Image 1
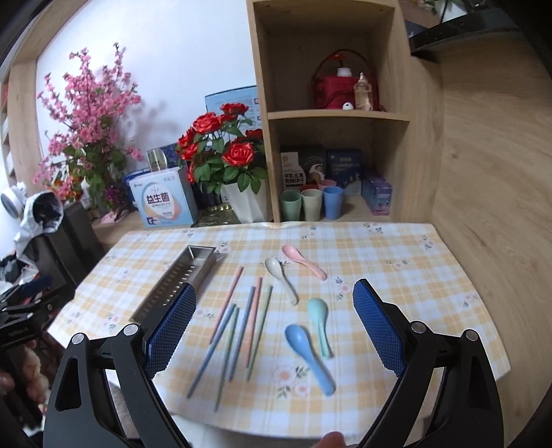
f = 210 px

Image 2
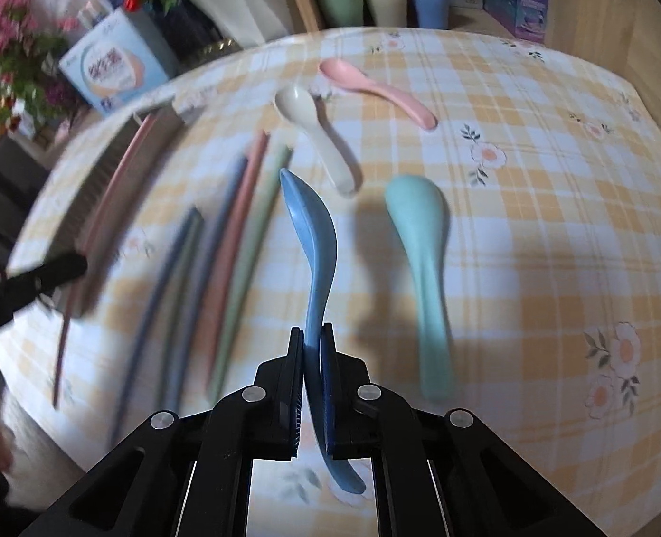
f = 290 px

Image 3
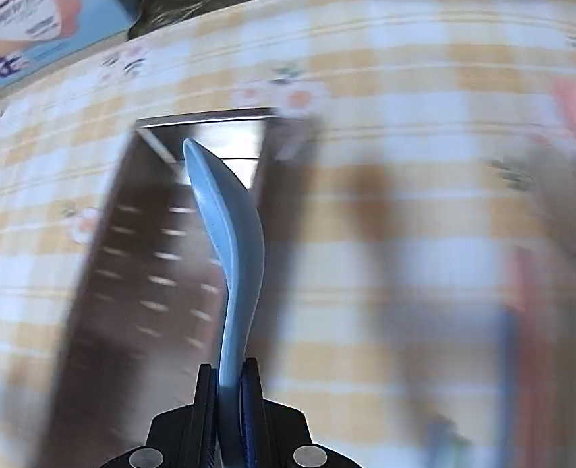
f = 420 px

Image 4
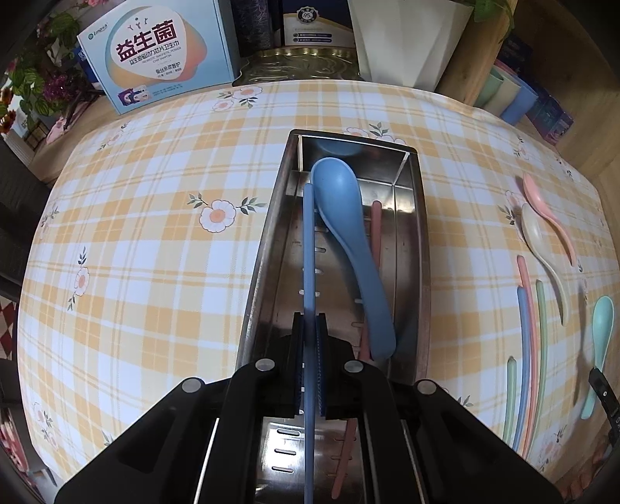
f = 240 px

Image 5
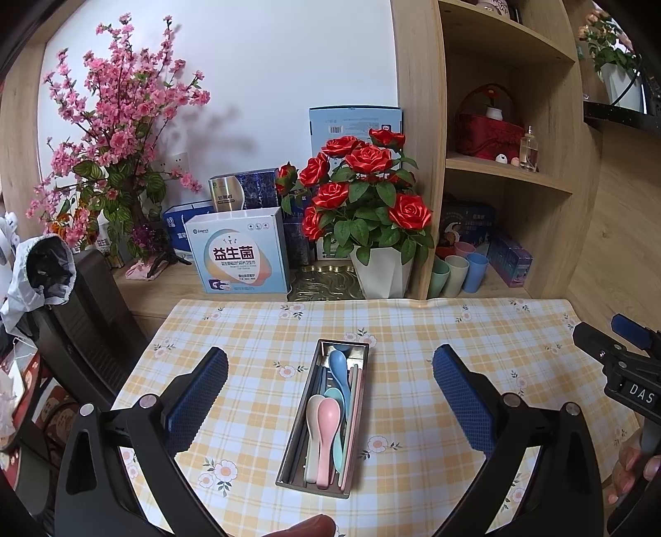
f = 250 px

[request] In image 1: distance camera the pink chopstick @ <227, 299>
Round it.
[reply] roughly 0.44 m
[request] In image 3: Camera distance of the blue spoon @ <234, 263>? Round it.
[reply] roughly 0.12 m
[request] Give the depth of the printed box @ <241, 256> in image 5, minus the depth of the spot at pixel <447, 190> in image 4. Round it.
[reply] 0.47 m
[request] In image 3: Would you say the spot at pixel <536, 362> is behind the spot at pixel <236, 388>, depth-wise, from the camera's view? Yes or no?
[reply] yes
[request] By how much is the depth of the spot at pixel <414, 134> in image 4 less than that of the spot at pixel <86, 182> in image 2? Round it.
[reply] 0.04 m
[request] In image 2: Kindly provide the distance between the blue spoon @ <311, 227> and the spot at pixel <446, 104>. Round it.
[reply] roughly 0.21 m
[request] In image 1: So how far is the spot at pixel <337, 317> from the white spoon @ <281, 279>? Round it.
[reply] roughly 0.16 m
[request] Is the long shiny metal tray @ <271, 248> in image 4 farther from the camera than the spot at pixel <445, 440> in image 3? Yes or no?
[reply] no
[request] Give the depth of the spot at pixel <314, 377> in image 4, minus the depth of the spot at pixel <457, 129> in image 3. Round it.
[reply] -0.12 m
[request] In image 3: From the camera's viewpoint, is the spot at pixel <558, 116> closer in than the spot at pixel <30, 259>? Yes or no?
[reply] yes
